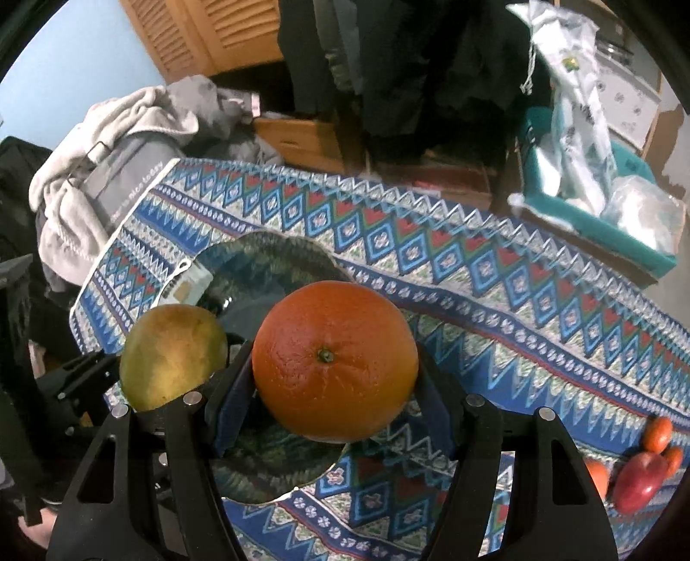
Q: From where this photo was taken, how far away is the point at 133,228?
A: Roughly 36.4 cm.
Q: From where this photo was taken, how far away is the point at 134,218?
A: Roughly 36.9 cm.
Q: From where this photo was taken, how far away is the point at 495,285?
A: Roughly 19.4 cm.
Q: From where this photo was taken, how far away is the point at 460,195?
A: Roughly 53.6 cm.
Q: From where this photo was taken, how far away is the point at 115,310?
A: Roughly 31.0 cm.
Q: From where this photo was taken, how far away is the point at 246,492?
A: Roughly 17.0 cm.
